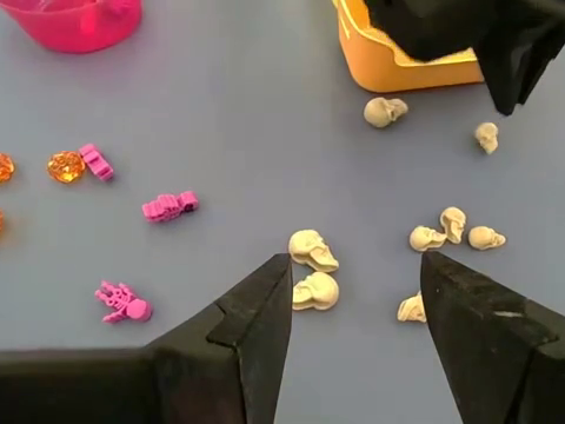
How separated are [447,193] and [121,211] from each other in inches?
9.09

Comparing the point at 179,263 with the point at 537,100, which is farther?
the point at 537,100

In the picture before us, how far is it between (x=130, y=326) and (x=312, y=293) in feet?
0.360

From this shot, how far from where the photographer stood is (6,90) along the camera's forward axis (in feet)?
1.090

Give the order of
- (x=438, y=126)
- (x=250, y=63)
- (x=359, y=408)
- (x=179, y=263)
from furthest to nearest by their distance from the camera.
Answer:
(x=250, y=63) → (x=438, y=126) → (x=179, y=263) → (x=359, y=408)

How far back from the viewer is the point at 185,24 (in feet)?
1.213

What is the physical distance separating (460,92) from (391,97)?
0.063m

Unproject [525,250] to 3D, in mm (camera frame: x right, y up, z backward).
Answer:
(166, -26, -246)

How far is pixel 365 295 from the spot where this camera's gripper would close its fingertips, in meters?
0.137

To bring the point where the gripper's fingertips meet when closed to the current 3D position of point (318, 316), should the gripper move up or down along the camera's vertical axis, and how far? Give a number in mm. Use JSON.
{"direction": "down", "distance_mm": 45}

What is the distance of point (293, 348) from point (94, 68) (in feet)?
0.948

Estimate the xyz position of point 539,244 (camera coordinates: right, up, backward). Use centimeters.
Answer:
(17.8, -2.2, -24.7)

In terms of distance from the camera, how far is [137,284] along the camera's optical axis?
24.6cm

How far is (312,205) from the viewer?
0.268m

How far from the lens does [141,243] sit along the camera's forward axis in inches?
10.24

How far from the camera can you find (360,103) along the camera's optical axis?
314 millimetres

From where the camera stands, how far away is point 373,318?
22.9 centimetres

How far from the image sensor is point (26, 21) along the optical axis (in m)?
0.321

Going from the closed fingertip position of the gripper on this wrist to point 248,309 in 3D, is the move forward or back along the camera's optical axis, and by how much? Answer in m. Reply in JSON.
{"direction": "back", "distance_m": 0.036}

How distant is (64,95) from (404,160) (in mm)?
280

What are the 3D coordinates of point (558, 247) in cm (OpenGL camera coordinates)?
(19.1, -2.5, -24.5)

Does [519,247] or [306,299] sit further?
[519,247]

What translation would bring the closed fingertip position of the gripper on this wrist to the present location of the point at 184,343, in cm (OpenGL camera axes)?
(-3.6, -0.2, 4.8)

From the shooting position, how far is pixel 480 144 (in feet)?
0.929

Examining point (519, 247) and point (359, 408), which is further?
point (519, 247)

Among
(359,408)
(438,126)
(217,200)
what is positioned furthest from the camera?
(438,126)

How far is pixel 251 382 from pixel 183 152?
251mm
